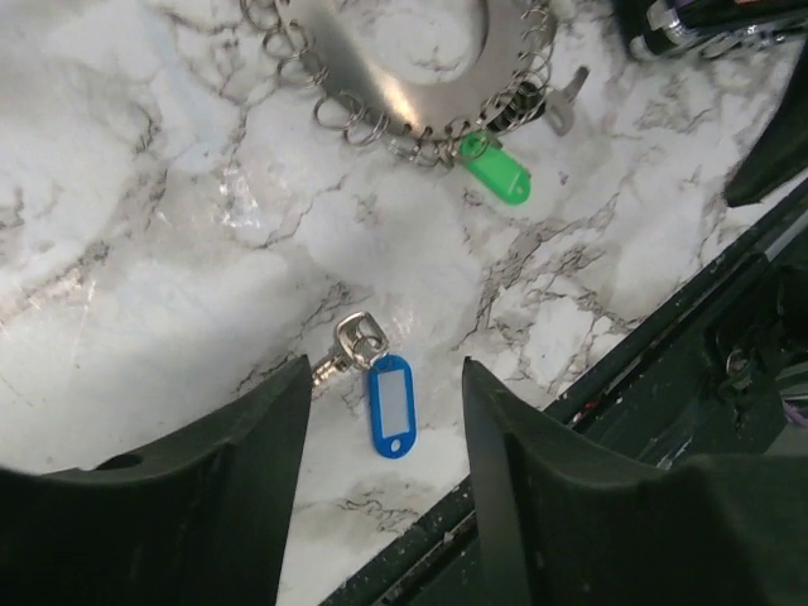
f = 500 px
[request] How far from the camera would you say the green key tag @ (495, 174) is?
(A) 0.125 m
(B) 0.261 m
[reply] B
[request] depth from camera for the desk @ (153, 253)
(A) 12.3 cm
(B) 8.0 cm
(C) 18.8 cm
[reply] C
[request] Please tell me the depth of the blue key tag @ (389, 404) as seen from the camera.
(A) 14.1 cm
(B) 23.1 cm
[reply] B
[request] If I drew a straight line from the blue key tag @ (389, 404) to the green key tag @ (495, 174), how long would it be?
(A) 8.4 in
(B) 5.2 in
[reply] B
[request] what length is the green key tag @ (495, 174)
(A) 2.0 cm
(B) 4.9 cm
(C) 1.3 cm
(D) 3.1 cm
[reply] B
